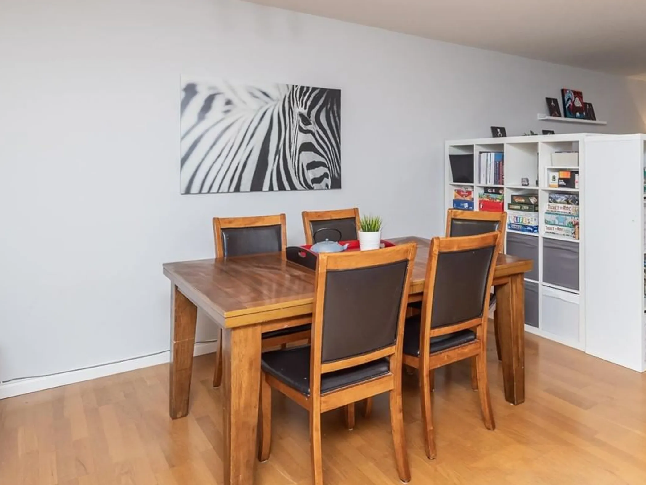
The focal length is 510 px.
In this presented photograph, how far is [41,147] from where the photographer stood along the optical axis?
3060 mm

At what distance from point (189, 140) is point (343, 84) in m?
1.25

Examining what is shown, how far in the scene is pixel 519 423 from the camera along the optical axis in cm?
252

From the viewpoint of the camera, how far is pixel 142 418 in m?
2.87

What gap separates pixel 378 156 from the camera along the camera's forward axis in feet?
13.5

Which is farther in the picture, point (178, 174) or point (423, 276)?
point (178, 174)

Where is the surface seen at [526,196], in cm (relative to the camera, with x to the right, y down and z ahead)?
(157, -35, 368)

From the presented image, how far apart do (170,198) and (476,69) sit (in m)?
3.01

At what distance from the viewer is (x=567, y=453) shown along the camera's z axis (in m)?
2.22

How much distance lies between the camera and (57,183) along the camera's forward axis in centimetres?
313

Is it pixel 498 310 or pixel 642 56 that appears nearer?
pixel 498 310

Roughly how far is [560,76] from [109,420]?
202 inches

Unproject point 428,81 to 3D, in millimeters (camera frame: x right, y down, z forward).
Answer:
(955, -1445, 4283)

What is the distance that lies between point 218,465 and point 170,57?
7.63 ft

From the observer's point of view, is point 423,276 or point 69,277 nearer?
point 423,276

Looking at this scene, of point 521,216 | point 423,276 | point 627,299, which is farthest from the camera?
point 521,216

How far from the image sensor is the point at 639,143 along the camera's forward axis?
107 inches

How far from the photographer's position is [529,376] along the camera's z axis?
3.03 metres

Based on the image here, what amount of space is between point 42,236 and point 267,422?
1709 mm

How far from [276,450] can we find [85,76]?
7.53ft

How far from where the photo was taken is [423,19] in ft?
12.0

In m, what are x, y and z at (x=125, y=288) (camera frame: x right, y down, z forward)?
(-1.15, 0.24, 3.38)

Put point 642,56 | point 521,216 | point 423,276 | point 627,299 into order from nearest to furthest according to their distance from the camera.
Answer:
point 423,276 < point 627,299 < point 521,216 < point 642,56
